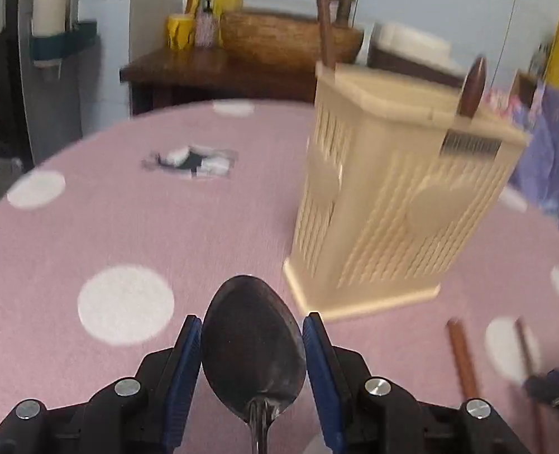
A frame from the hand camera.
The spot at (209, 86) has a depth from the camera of 725 mm.
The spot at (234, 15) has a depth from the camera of 700 mm.
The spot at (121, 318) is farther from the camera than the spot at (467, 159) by 35 mm.
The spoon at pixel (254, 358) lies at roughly 107 mm from the camera.
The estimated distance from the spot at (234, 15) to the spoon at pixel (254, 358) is 812 mm.
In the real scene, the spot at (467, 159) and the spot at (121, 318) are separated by 239 mm, point to point.
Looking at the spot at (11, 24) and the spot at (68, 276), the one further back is the spot at (11, 24).
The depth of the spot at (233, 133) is 455 mm.
